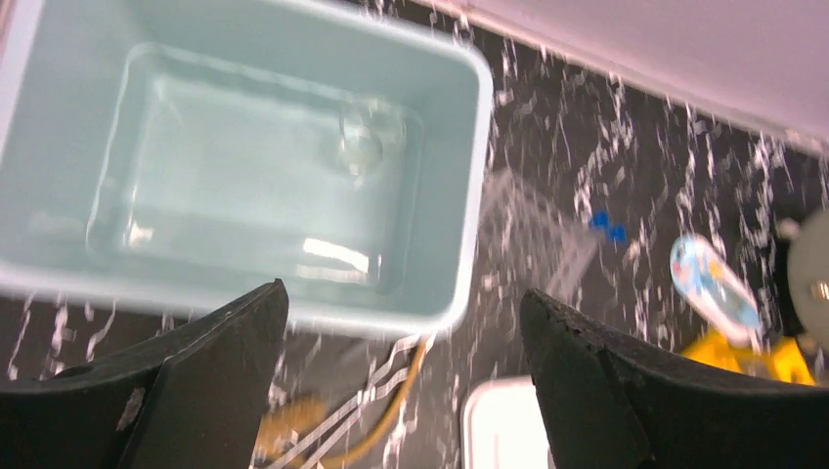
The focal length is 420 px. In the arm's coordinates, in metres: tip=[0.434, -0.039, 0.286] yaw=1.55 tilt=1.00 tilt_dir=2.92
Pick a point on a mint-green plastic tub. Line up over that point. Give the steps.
Mint-green plastic tub: pixel (242, 137)
Going straight down, the gripper lands at: (320, 281)
Offset right in the image: about -0.075 m
Offset up in the image: about 0.132 m
Image right, in the arm's axes = (cos(yaw), sin(yaw)) = (cos(1.55), sin(1.55)) = (0.021, 1.000)
Image up, in the arm's axes = (-sin(yaw), cos(yaw)) = (-1.000, 0.021)
Move = offset right * image right + offset up * image up = -0.075 * (0.021, 1.000) + 0.132 * (-1.000, 0.021) = (-0.134, -0.072) m
Goal = tip + move = (0.434, -0.039) + (-0.134, -0.072) = (0.300, -0.111) m
Length of the move = sqrt((-0.134)^2 + (-0.072)^2) = 0.152 m
Lined up before the move (within 0.02 m)? 0.152 >= 0.02, so no
